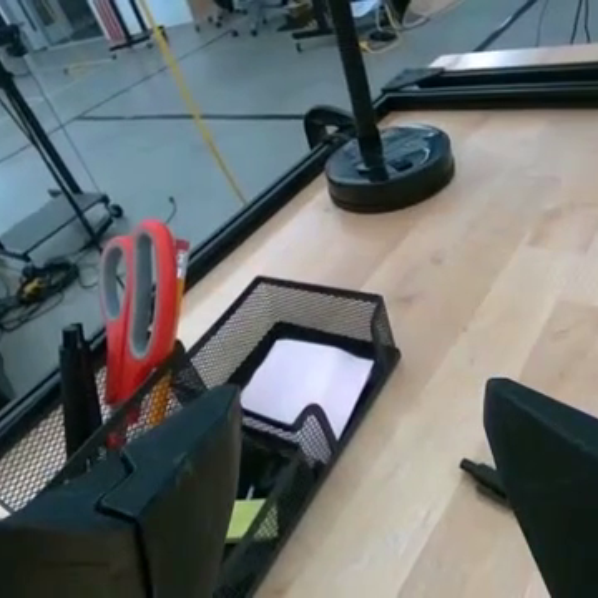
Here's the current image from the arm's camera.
the organizer seen at (281, 309) left/right of gripper: left
gripper approach distance the organizer seen at (281, 309) (inches): 10.6
